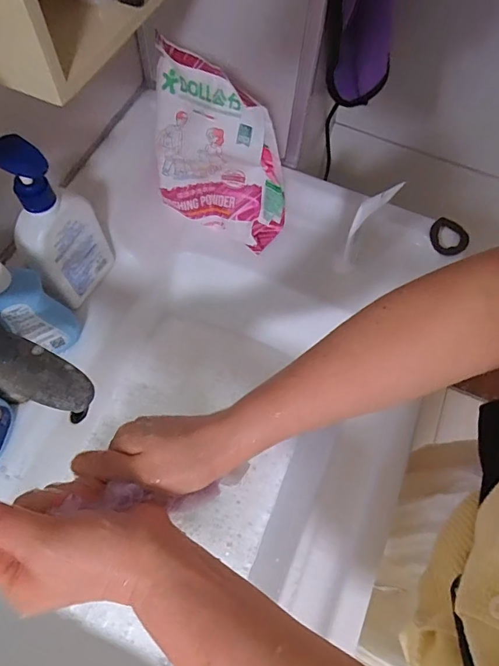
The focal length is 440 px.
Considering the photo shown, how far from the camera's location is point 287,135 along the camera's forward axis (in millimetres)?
572

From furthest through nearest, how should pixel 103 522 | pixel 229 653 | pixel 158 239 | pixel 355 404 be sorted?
pixel 158 239 → pixel 355 404 → pixel 103 522 → pixel 229 653

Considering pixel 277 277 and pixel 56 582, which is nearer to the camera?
pixel 56 582

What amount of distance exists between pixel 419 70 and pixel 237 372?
517 millimetres

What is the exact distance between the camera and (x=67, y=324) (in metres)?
0.47

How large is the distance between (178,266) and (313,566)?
381mm

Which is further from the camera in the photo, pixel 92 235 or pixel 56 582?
pixel 92 235

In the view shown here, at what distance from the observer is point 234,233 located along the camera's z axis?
566mm

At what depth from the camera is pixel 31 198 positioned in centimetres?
39.4

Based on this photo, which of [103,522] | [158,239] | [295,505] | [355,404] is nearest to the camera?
[103,522]

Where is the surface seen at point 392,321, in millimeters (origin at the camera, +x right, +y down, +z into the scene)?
(97, -8, 298)

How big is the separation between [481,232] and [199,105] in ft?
2.08

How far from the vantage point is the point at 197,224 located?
1.878 ft

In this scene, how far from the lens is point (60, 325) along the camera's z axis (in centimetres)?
46.3

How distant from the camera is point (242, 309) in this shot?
0.60m

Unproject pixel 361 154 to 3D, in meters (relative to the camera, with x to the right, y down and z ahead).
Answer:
(0.207, -0.330, 0.810)

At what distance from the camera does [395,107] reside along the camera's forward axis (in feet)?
2.32

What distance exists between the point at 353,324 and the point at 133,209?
1.150ft

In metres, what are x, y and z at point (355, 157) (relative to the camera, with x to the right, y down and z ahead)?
(0.199, -0.328, 0.820)

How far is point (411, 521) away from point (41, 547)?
0.35 m

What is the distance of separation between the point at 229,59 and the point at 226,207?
0.16 m

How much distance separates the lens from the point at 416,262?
0.56 m
